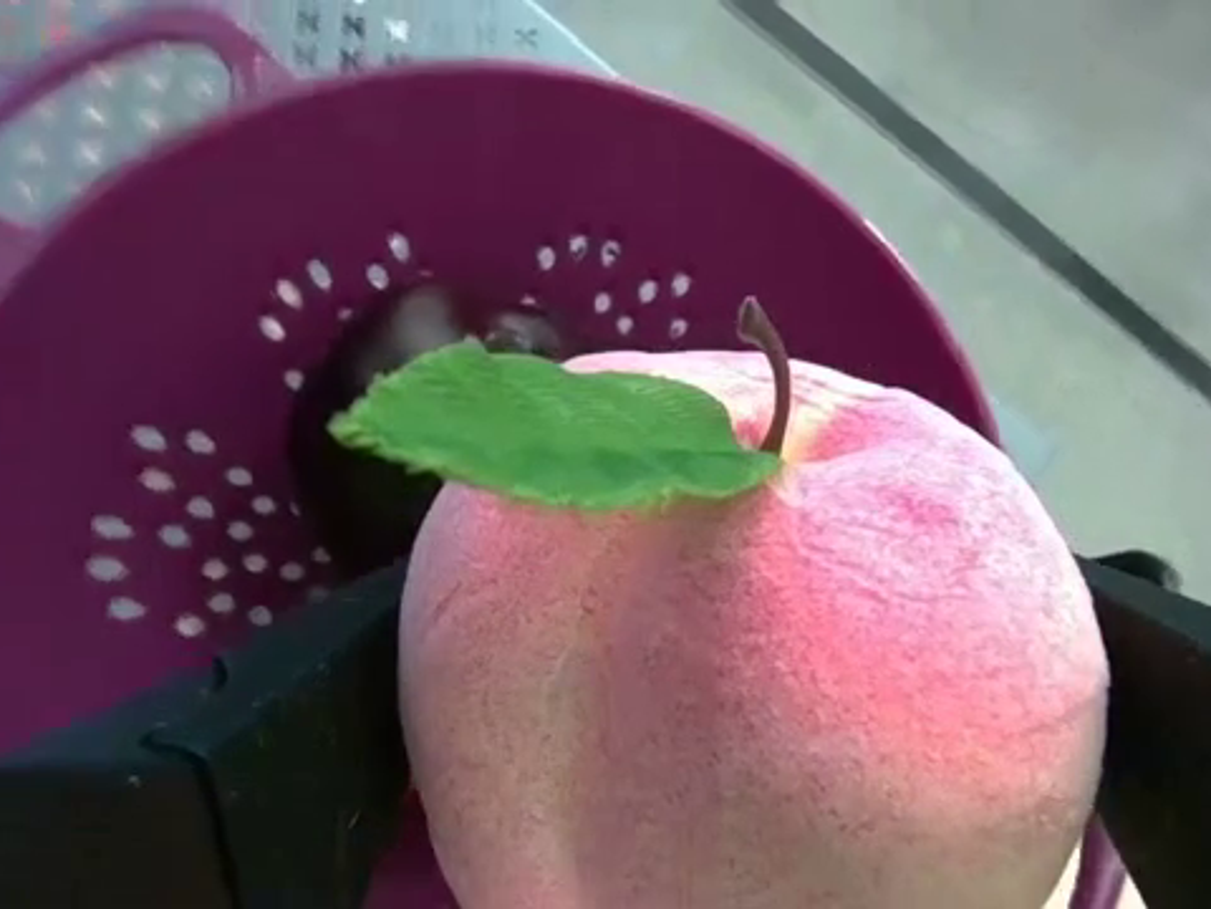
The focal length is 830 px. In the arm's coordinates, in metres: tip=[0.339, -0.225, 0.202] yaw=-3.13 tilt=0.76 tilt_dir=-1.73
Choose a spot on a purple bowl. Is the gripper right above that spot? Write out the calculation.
Purple bowl: pixel (147, 506)
Where the gripper would land: (752, 590)
Error right in the image ≈ -0.086 m
Error up in the image ≈ 0.013 m
Image right, in the arm's axes = (cos(yaw), sin(yaw)) = (cos(-3.13), sin(-3.13)) = (-1.000, -0.012)
Image up, in the arm's axes = (-sin(yaw), cos(yaw)) = (0.012, -1.000)
Move = error right * image right + error up * image up = -0.086 * (-1.000, -0.012) + 0.013 * (0.012, -1.000) = (0.086, -0.012) m
Goal = tip + move = (0.339, -0.225) + (0.086, -0.012) = (0.425, -0.237) m
Length of the move = sqrt(0.086^2 + (-0.012)^2) = 0.087 m
Lined up (within 0.02 m)? 0.087 >= 0.02, so no
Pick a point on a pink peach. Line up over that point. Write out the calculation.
Pink peach: pixel (750, 670)
Where the gripper would land: (752, 590)
Error right in the image ≈ -0.009 m
Error up in the image ≈ -0.015 m
Image right, in the arm's axes = (cos(yaw), sin(yaw)) = (cos(-3.13), sin(-3.13)) = (-1.000, -0.012)
Image up, in the arm's axes = (-sin(yaw), cos(yaw)) = (0.012, -1.000)
Move = error right * image right + error up * image up = -0.009 * (-1.000, -0.012) + (-0.015) * (0.012, -1.000) = (0.009, 0.015) m
Goal = tip + move = (0.339, -0.225) + (0.009, 0.015) = (0.348, -0.210) m
Length of the move = sqrt(0.009^2 + 0.015^2) = 0.017 m
Already lined up (within 0.02 m)? 0.017 < 0.02, so yes
